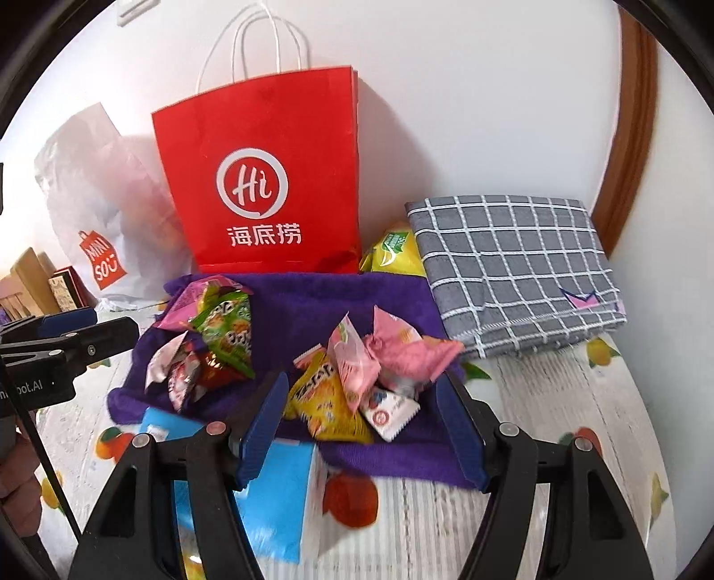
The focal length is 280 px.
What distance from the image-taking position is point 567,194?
361mm

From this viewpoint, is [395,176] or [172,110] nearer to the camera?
[172,110]

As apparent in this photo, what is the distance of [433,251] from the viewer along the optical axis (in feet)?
1.046

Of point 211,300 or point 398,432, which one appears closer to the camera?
point 398,432

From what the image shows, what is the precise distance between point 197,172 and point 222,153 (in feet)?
0.137

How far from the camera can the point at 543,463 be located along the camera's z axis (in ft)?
0.190

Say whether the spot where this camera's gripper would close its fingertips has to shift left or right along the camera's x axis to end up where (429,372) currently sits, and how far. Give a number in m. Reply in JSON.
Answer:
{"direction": "right", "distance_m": 0.054}

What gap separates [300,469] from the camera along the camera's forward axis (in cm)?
15.1

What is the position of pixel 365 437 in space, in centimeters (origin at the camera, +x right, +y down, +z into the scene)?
(0.2, 10.7, 20.3)

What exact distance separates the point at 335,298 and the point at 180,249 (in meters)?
0.241

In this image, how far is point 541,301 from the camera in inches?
11.66

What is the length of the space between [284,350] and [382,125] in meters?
0.312

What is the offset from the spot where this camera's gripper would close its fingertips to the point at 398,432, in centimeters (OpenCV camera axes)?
(2.8, 6.8, 7.6)

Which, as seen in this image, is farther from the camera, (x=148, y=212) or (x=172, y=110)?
(x=148, y=212)

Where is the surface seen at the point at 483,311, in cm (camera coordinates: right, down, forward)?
(13.2, 0.9, 28.0)

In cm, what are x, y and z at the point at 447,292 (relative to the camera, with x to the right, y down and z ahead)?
(9.3, -1.3, 29.2)

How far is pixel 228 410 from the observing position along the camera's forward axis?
0.232 meters

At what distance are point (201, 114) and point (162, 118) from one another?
5.5 cm

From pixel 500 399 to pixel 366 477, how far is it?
0.152 metres

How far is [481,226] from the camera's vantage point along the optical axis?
34.5 centimetres

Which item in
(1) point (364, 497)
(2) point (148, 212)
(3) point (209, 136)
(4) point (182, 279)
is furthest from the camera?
(4) point (182, 279)

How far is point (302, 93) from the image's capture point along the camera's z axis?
196 mm

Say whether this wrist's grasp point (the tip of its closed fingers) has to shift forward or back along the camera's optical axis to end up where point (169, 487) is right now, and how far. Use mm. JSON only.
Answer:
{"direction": "back", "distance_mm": 75}

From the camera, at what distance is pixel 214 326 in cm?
23.1

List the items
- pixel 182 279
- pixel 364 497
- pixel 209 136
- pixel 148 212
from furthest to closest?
pixel 182 279 > pixel 148 212 > pixel 209 136 > pixel 364 497

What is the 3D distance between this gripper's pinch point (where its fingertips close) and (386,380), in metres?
0.095

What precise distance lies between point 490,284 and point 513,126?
0.248 meters
